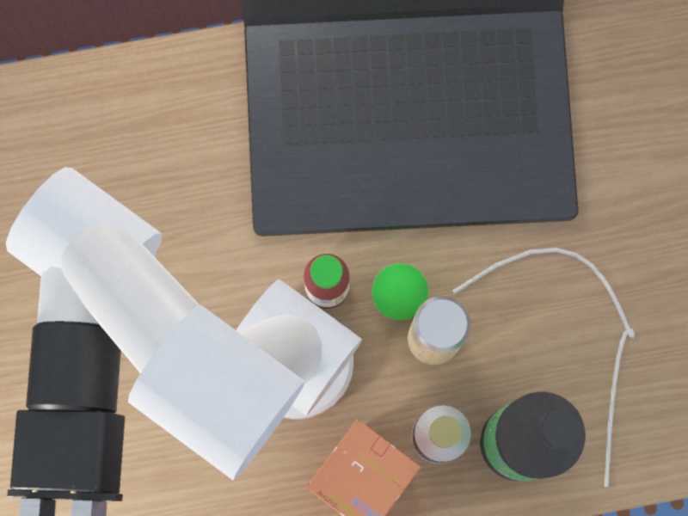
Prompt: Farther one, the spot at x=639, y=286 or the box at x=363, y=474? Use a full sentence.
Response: Comparing how far the spot at x=639, y=286 and the box at x=363, y=474 are from the camera, the farther is the spot at x=639, y=286.

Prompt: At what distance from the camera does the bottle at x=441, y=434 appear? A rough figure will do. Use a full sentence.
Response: The z-distance from the camera to the bottle at x=441, y=434 is 5 ft.

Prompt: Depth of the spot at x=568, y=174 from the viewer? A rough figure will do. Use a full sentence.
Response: The picture puts the spot at x=568, y=174 at a depth of 5 ft.

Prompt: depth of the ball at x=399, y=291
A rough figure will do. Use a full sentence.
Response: The camera sees the ball at x=399, y=291 at a depth of 5 ft.

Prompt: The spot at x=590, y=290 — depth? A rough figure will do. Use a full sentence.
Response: The range from the camera to the spot at x=590, y=290 is 5 ft.

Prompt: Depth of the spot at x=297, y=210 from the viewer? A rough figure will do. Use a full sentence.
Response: From the lens, the spot at x=297, y=210 is about 5 ft away.

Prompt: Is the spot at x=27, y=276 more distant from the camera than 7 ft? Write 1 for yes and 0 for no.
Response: 0

